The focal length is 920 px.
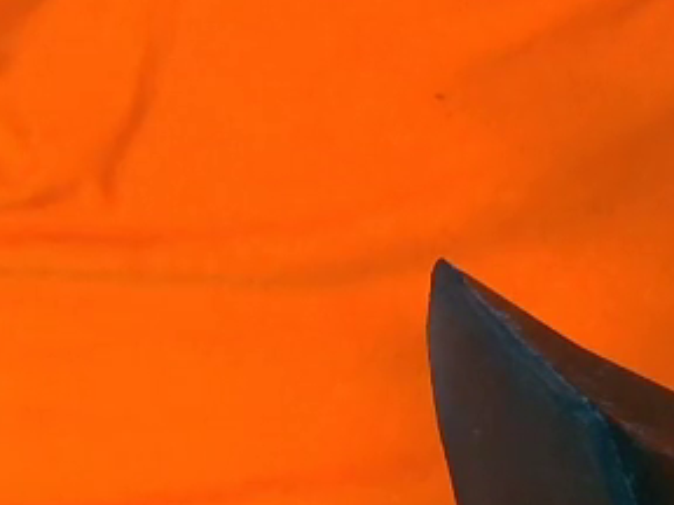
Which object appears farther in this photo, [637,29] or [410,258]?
[410,258]

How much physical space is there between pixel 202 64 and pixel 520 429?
0.746ft

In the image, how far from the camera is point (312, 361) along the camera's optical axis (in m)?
0.308

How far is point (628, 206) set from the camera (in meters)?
0.273

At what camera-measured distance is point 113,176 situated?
0.319 metres

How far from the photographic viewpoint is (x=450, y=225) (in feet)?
0.947

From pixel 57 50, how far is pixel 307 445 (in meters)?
0.165

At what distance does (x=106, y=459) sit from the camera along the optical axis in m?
0.334

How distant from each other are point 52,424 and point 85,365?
28mm

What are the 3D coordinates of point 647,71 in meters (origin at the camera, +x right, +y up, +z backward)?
(0.086, 0.051, -0.265)

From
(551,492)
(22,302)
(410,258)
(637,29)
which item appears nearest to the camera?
(551,492)

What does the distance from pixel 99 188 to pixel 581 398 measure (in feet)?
0.832

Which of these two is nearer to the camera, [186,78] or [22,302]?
[186,78]

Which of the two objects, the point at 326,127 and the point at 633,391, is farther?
the point at 326,127

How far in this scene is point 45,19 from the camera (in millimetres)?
321

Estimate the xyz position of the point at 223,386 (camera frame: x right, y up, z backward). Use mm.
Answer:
(-40, -46, -318)

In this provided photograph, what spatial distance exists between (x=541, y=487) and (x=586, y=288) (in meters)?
0.188

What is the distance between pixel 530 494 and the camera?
0.102m

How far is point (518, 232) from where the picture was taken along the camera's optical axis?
0.283 meters

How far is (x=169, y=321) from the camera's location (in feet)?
1.051

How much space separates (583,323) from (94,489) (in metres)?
0.183

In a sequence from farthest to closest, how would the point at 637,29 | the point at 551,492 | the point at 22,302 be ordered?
the point at 22,302 > the point at 637,29 > the point at 551,492

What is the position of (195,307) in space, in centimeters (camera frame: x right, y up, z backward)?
(-4.9, -1.9, -31.7)
